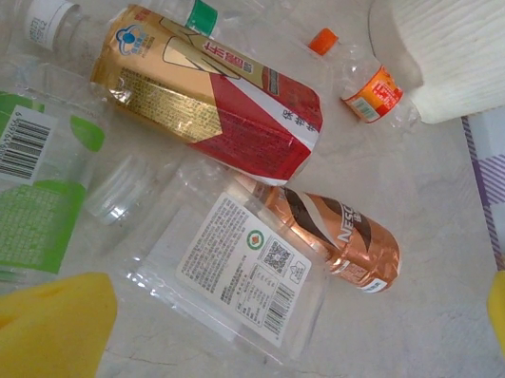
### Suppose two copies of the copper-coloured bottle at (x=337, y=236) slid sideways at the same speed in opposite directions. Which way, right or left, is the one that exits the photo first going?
right

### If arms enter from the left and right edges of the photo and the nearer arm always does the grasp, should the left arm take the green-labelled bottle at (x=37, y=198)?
yes

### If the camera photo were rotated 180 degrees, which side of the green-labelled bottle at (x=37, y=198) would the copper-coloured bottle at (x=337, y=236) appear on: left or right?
left

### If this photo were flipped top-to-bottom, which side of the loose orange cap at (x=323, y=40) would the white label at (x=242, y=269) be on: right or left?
left

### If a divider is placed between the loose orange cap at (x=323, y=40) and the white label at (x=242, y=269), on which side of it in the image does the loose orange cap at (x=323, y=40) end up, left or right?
right

